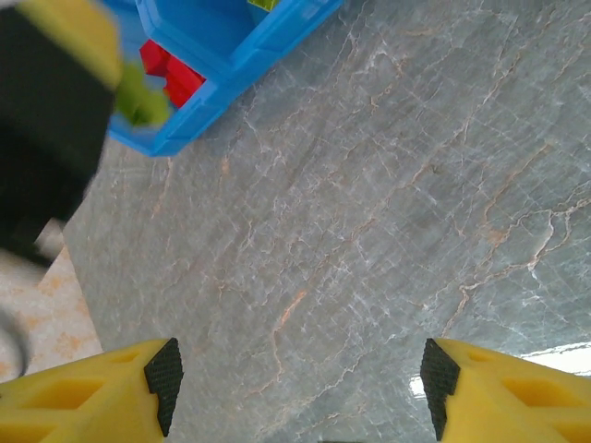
<question>Would rotating the camera to the right push the lime green lego at pixel [144, 106] further from the centre of view?
a: yes b: no</question>
<answer>a: yes</answer>
<question>Would a rightward sideways sweep of the gripper, in the camera's view, be the direction that could clip the lime green lego at pixel [144, 106]?
a: yes b: no</question>
<answer>b: no</answer>
